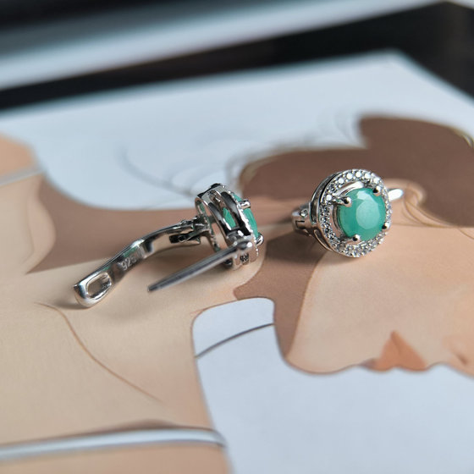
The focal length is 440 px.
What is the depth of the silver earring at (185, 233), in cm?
5.0
